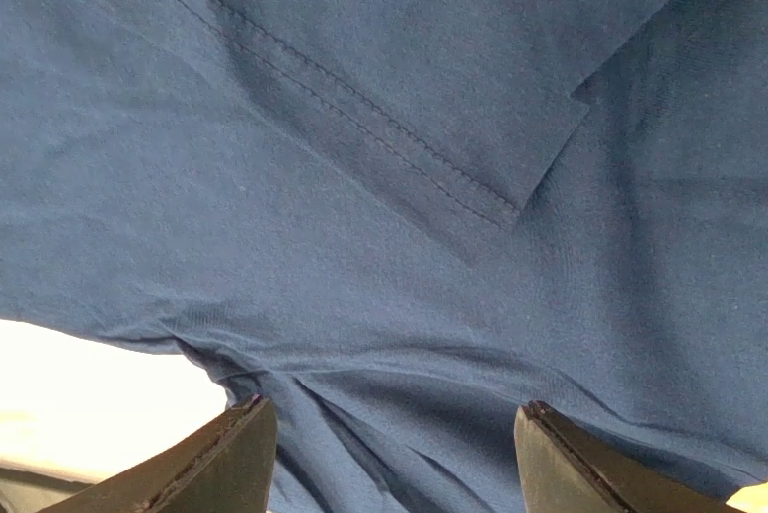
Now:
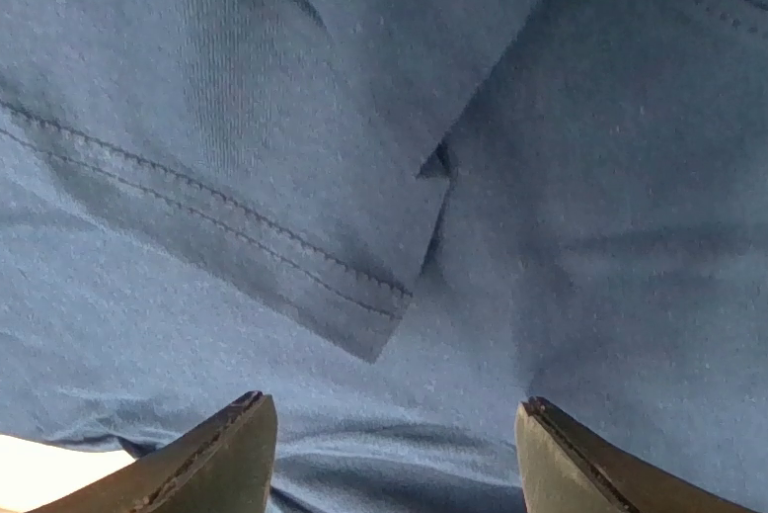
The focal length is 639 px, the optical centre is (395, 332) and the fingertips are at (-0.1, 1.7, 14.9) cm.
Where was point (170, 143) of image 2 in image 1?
[338, 49]
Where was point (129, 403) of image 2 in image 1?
[200, 305]
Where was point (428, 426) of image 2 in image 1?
[488, 349]
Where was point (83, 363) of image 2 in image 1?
[169, 258]
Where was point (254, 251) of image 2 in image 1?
[388, 155]
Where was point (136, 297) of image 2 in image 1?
[250, 194]
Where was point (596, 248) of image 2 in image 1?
[664, 188]
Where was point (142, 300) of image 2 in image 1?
[254, 198]
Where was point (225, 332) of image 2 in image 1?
[325, 237]
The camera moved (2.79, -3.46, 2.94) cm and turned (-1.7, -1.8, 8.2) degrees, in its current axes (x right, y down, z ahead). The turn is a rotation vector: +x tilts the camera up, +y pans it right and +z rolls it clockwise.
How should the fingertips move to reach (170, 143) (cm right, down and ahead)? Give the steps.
Match in image 1: (338, 49)
Lens distortion: small
Without the rotation = (338, 49) rotated by (1.7, 1.8, -8.2) degrees = (316, 37)
Parallax in x = 316 - 170 = 146 px
Pixels from centre = 316 - 395 = -79 px
Depth = (focal length * move right - pixels from centre * move ahead) / parallax = (639 * 2.79 - (-79) * 2.94) / 146 = (1782.81 - (-232.26)) / 146 = 2015.07 / 146 = 13.8 cm
Right of the camera = (x - centre x) * depth / focal length = (170 - 395) * 13.8 / 639 = -4.9 cm
Down from the camera = (y - centre y) * depth / focal length = (143 - 332) * 13.8 / 639 = -4.1 cm
Offset = (right, down, depth) - fingertips = (-4.9, -4.1, 13.8) - (-0.1, 1.7, 14.9) = (-4.8, -5.8, -1.1) cm
Between the fingers? no
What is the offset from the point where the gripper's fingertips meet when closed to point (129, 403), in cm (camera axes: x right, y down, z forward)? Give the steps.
Match in image 1: (200, 305)
Lens distortion: small
Without the rotation = (200, 305) rotated by (1.7, 1.8, -8.2) degrees = (218, 313)
Parallax in y = 313 - 403 = -90 px
Pixels from centre = 313 - 332 = -19 px
Depth = (focal length * move down - pixels from centre * move ahead) / parallax = (639 * (-3.46) - (-19) * 2.94) / (-90) = (-2210.94 - (-55.86)) / (-90) = -2155.08 / (-90) = 23.9 cm
Right of the camera = (x - centre x) * depth / focal length = (129 - 395) * 23.9 / 639 = -9.9 cm
Down from the camera = (y - centre y) * depth / focal length = (403 - 332) * 23.9 / 639 = 2.7 cm
Offset = (right, down, depth) - fingertips = (-9.9, 2.7, 23.9) - (-0.1, 1.7, 14.9) = (-9.8, 1.0, 9.0) cm
Between the fingers? no
